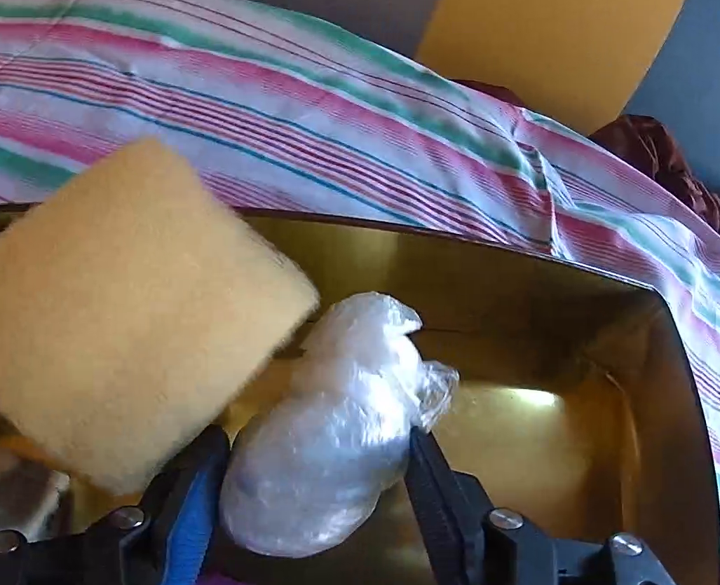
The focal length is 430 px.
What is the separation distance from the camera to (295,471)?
89 millimetres

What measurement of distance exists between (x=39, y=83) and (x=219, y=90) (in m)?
0.112

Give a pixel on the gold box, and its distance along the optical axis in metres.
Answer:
(571, 335), 0.164 metres

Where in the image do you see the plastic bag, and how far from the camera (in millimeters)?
(330, 432), 94 millimeters

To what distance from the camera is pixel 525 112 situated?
0.348 m

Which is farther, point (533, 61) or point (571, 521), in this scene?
point (533, 61)

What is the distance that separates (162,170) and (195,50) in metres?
0.197

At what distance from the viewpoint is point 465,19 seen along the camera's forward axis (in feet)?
1.998

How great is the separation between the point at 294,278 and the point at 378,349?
3.3cm

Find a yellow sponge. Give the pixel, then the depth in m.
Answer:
(127,335), 0.056 m

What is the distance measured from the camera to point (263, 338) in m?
0.075

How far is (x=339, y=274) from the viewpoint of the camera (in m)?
0.126

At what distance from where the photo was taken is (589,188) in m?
0.314

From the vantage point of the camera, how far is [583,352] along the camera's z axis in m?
0.172

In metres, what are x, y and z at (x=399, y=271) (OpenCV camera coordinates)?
(0.012, -0.006, 0.129)

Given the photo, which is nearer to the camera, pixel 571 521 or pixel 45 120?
pixel 571 521

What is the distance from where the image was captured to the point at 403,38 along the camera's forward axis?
2.154ft

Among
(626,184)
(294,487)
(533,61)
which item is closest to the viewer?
(294,487)

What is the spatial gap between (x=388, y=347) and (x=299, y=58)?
20.7cm

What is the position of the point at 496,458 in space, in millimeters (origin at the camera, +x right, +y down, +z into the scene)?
(52, 60, 146)
